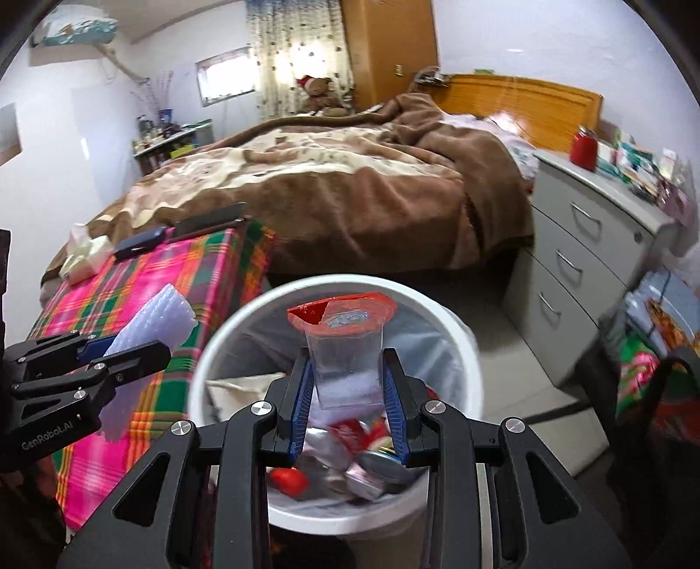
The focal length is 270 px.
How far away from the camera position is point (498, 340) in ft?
2.470

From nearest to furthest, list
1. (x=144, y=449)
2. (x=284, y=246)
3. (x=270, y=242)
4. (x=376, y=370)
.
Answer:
(x=376, y=370), (x=144, y=449), (x=270, y=242), (x=284, y=246)

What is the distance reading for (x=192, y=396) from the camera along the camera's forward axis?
187 mm

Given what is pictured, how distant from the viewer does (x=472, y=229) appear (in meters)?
0.596

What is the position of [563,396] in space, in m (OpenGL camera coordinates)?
(0.658, -0.315, -0.559)

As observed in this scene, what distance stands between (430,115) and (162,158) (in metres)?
2.337

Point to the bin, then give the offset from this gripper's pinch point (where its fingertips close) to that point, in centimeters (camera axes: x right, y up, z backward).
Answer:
(219,346), offset (-11.4, -1.4, -9.7)

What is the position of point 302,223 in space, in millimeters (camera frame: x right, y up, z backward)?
(-93, 157, -609)

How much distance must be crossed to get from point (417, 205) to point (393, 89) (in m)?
1.500

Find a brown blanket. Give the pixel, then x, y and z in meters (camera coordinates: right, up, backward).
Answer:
[333,188], at (-0.024, 0.249, -0.626)

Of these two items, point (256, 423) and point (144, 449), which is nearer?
point (256, 423)

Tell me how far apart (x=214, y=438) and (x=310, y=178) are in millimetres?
655

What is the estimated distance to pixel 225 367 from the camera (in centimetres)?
22.7

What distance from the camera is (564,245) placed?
0.498 meters

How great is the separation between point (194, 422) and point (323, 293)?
0.176 metres

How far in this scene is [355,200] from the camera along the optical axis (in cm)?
61.9

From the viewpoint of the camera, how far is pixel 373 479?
187 millimetres

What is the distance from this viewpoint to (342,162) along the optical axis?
694mm

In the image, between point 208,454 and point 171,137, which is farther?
point 171,137
